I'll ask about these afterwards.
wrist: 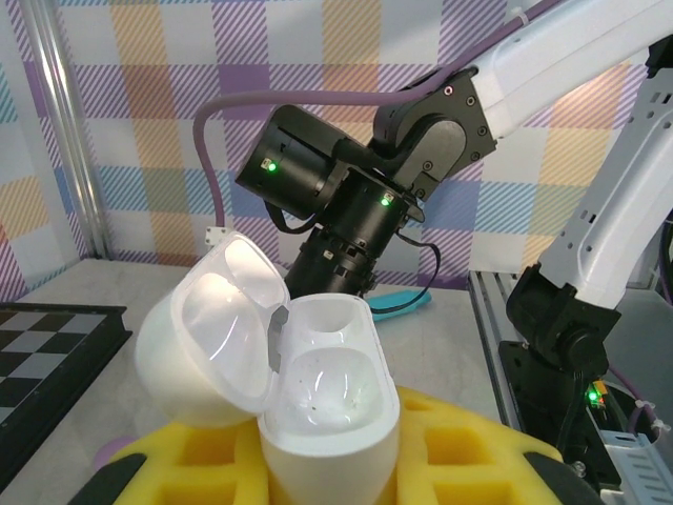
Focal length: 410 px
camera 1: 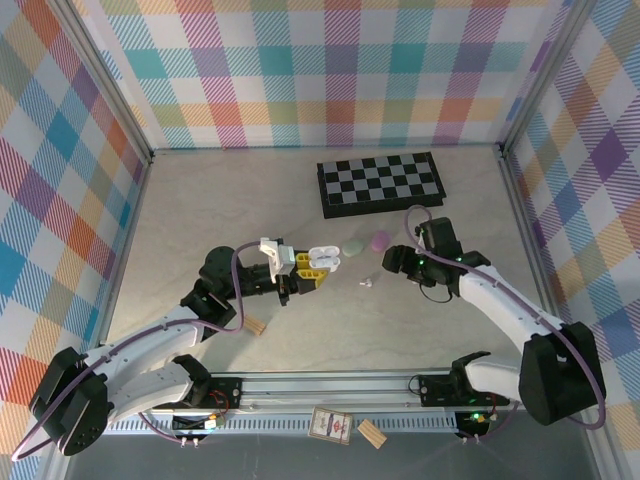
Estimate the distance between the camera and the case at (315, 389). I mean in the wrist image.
63mm
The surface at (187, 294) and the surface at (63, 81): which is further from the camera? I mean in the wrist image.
the surface at (63, 81)
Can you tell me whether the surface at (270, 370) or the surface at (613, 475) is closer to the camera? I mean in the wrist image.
the surface at (270, 370)
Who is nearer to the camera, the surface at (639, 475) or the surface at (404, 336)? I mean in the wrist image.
the surface at (639, 475)
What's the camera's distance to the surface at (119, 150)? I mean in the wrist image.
771mm
